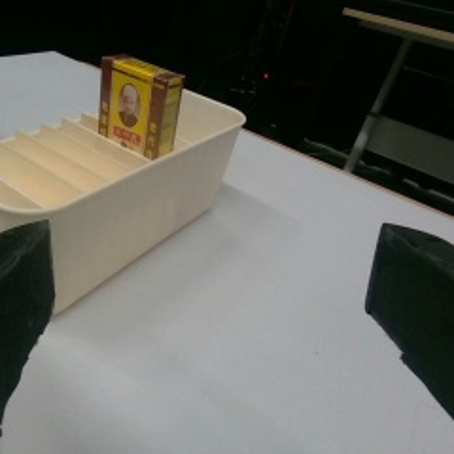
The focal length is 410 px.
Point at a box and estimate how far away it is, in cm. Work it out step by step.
Pixel: (142, 104)
Endpoints: (100, 101), (179, 114)
Apparent size = sqrt((179 - 100)**2 + (114 - 101)**2) = 80 px
Physical size ~ 6.7 cm
Depth = focal length * physical size / apparent size = 410 * 6.7 / 80 = 34.3 cm
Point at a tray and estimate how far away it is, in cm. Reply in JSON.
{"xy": [82, 222], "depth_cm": 22.0}
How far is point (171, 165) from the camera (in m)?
0.267
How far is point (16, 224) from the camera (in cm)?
19.7
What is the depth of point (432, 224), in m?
0.447
